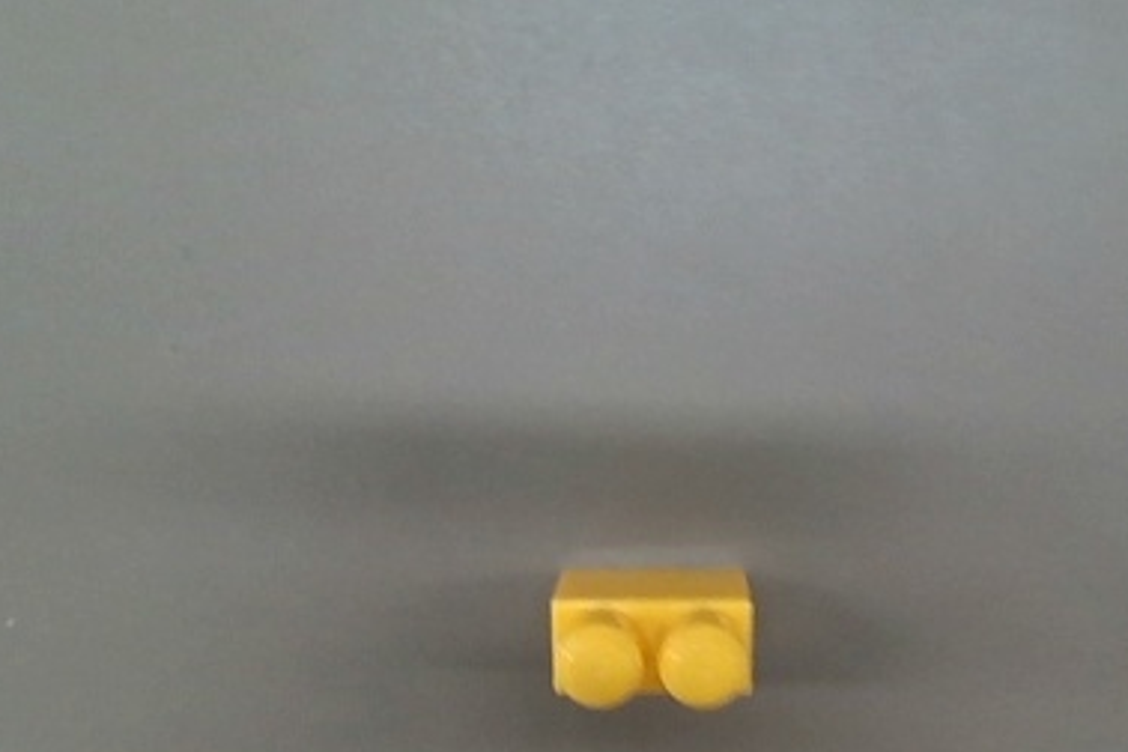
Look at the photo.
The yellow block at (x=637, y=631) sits 35.7 cm from the camera.
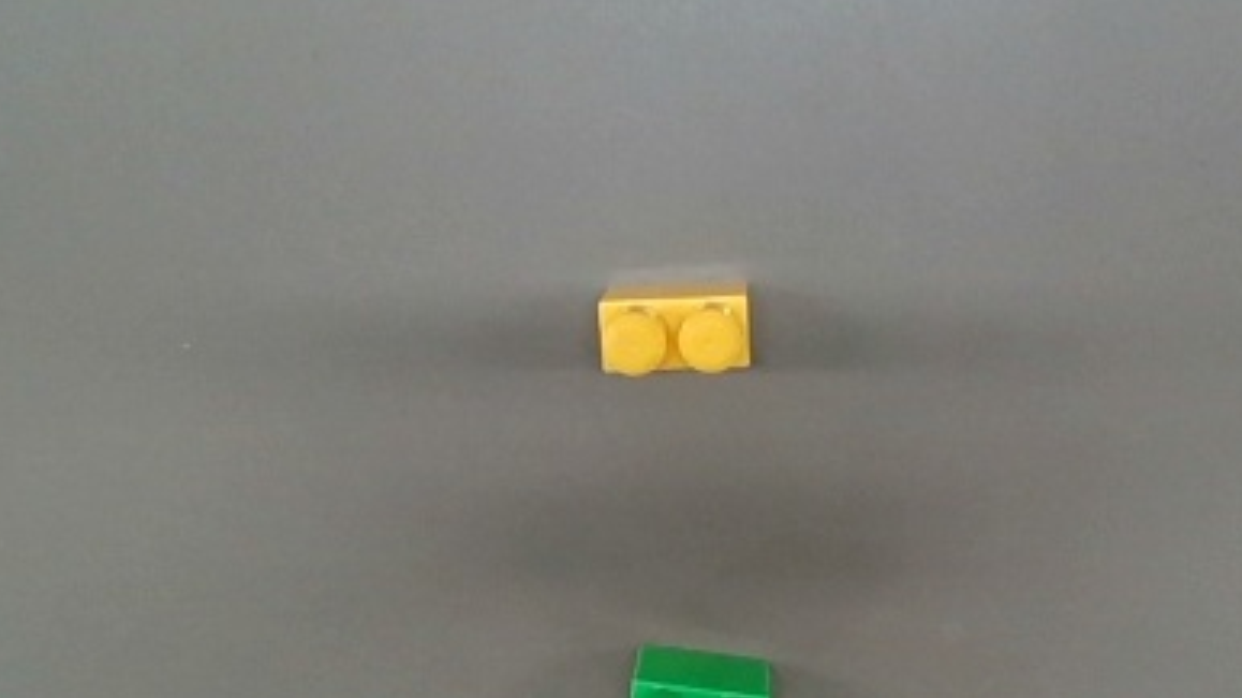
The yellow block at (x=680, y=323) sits 51.8 cm from the camera.
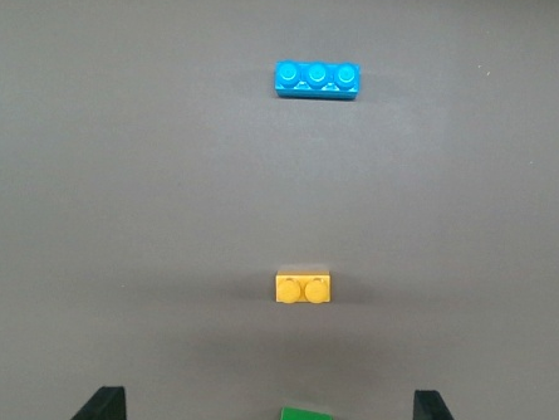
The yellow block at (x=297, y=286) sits 54.9 cm from the camera.
